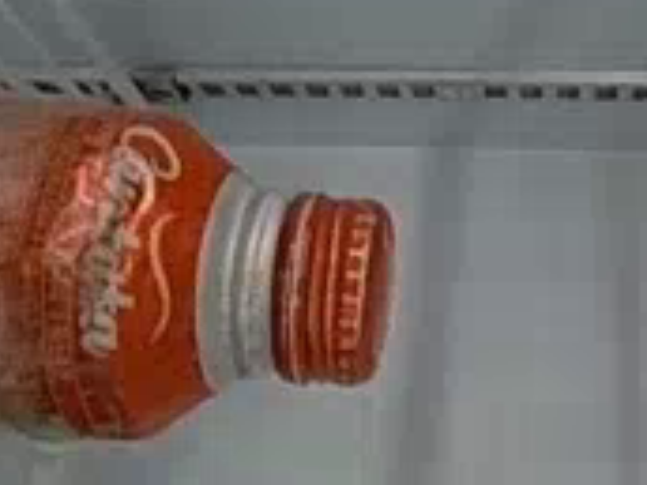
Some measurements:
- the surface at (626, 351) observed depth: 29.3 cm
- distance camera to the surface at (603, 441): 28.1 cm
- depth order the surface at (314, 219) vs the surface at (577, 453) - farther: the surface at (577, 453)
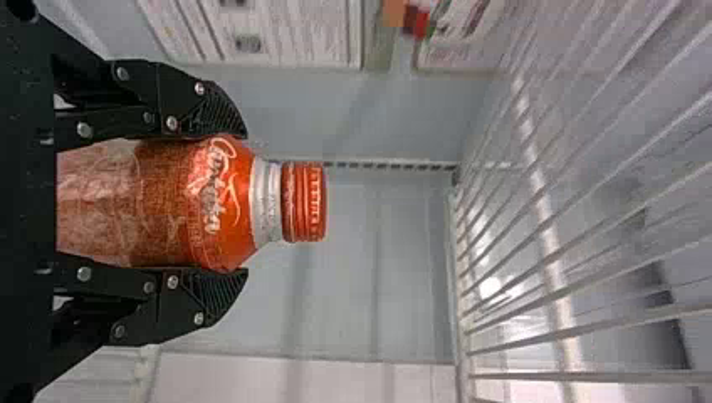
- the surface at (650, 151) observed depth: 34.2 cm
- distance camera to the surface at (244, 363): 32.2 cm
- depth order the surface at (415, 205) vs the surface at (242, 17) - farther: the surface at (415, 205)
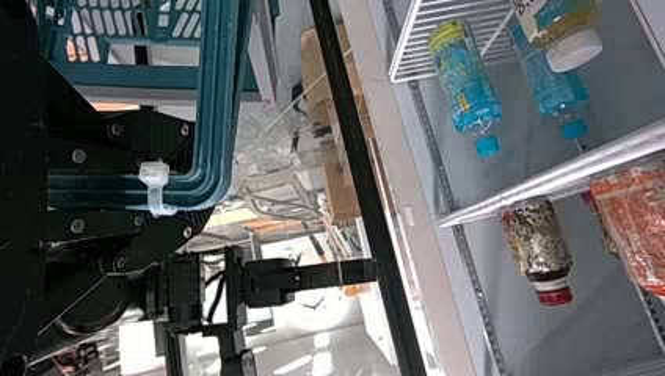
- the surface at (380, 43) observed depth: 66.9 cm
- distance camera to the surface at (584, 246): 58.3 cm
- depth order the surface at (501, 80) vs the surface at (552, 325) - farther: the surface at (501, 80)
